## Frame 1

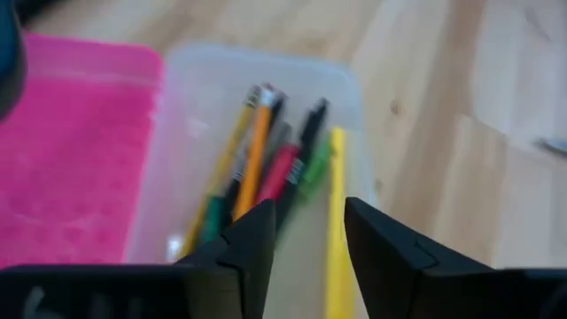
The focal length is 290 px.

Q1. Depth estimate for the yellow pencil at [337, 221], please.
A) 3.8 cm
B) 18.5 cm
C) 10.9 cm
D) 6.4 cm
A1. B

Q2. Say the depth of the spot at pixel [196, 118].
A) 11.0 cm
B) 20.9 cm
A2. B

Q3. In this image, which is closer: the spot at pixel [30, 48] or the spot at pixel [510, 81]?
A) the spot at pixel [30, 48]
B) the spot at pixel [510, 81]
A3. A

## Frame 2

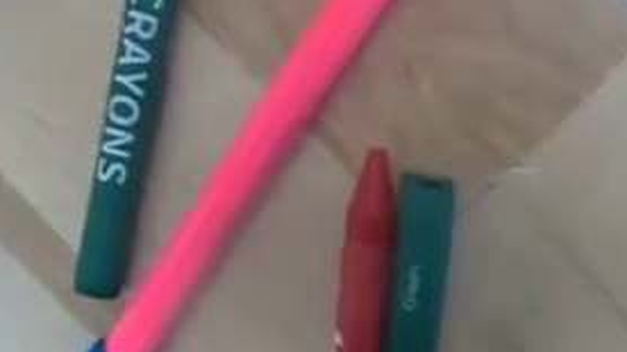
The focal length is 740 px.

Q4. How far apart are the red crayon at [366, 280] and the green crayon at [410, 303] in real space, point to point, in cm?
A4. 0.7 cm

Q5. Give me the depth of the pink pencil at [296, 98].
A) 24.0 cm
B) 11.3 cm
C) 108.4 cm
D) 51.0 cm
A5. B

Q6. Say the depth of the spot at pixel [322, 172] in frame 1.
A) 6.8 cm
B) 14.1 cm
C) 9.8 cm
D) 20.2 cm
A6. D

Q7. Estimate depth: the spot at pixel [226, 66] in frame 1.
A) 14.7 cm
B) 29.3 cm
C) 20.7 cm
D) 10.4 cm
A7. C

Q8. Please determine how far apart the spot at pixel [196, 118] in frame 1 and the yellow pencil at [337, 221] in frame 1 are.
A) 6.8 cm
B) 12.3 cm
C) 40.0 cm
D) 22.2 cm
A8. B

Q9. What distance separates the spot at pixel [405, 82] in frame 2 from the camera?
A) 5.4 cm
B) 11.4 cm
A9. B

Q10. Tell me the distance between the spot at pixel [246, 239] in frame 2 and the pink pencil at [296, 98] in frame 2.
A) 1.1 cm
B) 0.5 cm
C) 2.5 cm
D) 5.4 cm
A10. C

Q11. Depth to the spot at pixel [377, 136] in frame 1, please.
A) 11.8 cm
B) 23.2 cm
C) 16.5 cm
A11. B

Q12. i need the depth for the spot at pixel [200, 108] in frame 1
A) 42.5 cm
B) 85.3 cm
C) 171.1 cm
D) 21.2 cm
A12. D

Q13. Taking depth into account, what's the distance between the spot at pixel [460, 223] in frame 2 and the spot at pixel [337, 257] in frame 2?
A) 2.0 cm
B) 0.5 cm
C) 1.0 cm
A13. A

